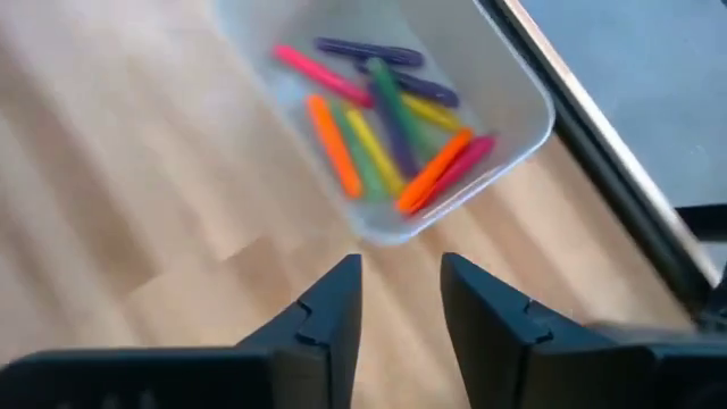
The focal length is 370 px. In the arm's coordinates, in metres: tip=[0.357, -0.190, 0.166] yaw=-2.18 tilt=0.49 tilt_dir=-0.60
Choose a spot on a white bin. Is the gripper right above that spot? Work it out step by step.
White bin: at (448, 28)
Spot straight below the gripper: (385, 259)
Offset right in the image ≈ 0.043 m
Offset up in the image ≈ 0.159 m
Image right, in the arm's axes = (cos(yaw), sin(yaw)) = (cos(-2.18), sin(-2.18)) = (-0.572, -0.820)
Image up, in the arm's axes = (-sin(yaw), cos(yaw)) = (0.820, -0.572)
Move = offset right * image right + offset up * image up = 0.043 * (-0.572, -0.820) + 0.159 * (0.820, -0.572) = (0.106, -0.126) m
New position = tip + move = (0.357, -0.190) + (0.106, -0.126) = (0.463, -0.316) m
Distance to move = sqrt(0.106^2 + (-0.126)^2) = 0.165 m
Lined up (within 0.02 m)? 0.165 >= 0.02, so no
